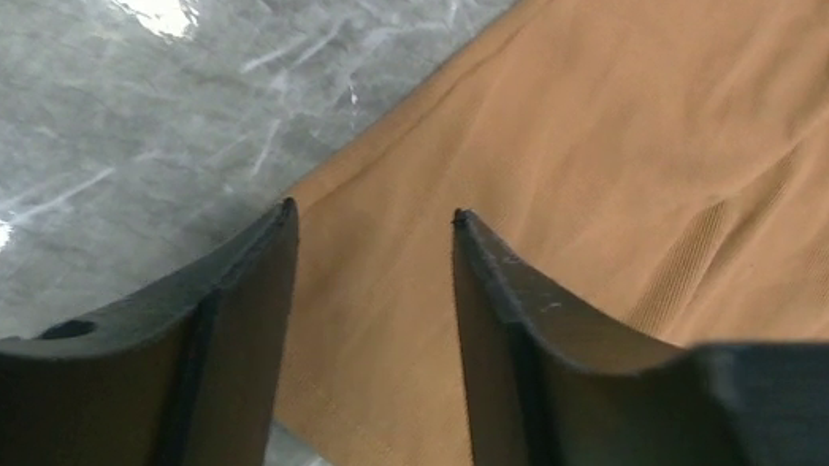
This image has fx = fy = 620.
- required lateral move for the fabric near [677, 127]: right
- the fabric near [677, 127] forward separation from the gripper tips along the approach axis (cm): 11
